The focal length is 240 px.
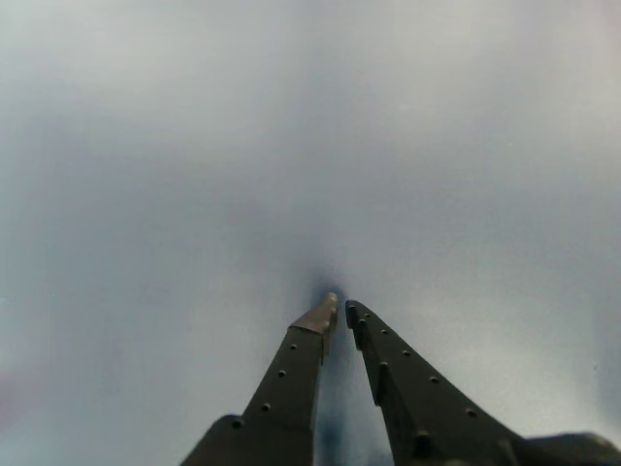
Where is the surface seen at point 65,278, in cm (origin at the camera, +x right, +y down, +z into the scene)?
(-12.7, 2.4, 12.6)

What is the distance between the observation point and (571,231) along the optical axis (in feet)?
0.388

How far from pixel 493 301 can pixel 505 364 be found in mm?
33

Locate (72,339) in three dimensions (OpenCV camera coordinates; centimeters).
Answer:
(-12.4, 5.7, 12.7)

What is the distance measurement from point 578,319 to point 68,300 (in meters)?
0.266

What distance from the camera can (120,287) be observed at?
125mm

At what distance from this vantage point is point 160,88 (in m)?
0.123

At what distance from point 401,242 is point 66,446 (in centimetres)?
21.5

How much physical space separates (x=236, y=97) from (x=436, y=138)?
0.103 metres

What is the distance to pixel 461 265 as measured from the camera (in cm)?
12.0

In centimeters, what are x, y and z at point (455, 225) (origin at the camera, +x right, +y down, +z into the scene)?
(7.6, -0.4, 12.0)

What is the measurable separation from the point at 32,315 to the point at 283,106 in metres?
0.175

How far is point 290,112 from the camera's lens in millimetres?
121

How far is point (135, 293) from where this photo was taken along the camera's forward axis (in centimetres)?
12.5

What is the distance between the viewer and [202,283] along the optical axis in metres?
0.124

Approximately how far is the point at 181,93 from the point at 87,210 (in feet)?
0.258

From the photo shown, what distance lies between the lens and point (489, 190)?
119 millimetres

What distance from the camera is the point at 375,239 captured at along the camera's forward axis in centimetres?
12.1
